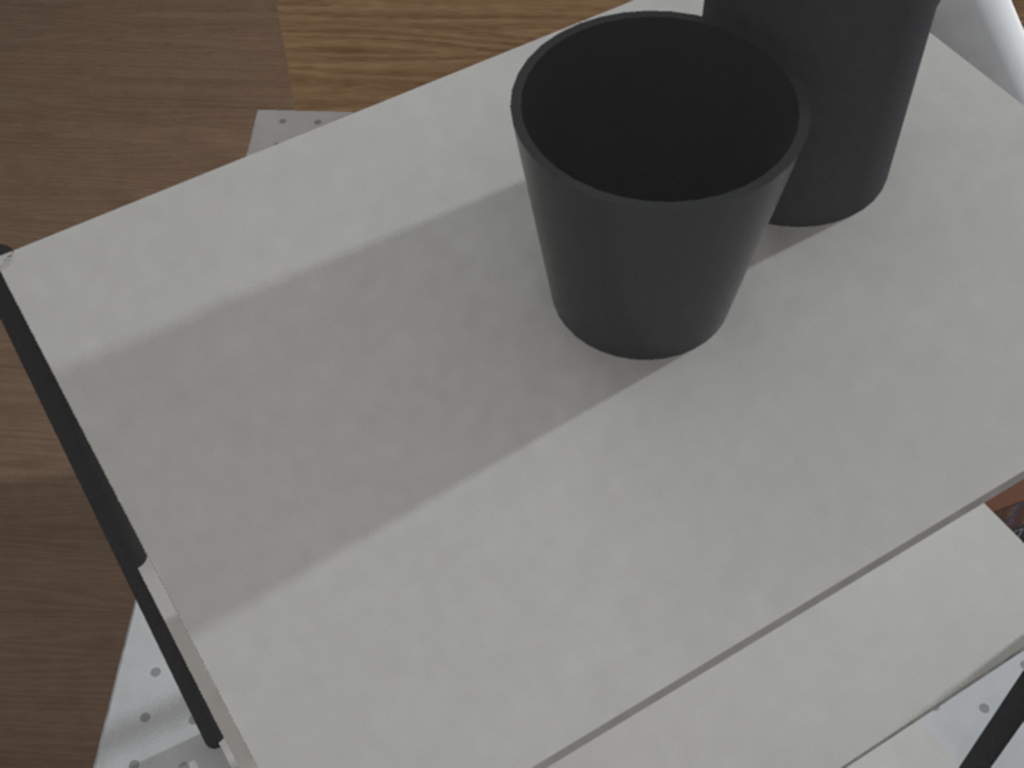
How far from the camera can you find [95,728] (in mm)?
1559

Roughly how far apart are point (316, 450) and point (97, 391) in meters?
0.075

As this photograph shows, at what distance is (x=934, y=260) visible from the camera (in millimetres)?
452

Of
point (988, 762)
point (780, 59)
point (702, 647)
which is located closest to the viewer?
point (702, 647)

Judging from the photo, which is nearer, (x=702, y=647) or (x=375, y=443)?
(x=702, y=647)

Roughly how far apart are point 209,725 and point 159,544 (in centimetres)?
39.8

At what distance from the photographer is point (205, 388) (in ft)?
1.386

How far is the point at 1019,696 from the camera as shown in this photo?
0.662 metres

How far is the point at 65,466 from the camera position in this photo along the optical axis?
178.3 centimetres

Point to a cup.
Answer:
[659, 143]

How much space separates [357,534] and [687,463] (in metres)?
0.101

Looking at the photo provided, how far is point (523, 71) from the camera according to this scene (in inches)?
15.40

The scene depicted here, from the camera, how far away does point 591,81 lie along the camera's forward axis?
0.416m

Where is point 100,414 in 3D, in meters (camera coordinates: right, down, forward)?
(-0.128, 0.009, 0.417)

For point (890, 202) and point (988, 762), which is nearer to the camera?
point (890, 202)

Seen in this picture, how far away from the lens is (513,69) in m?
0.515

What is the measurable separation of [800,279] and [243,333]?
185 millimetres

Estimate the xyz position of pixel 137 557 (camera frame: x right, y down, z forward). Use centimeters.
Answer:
(-17.0, 7.9, 60.8)
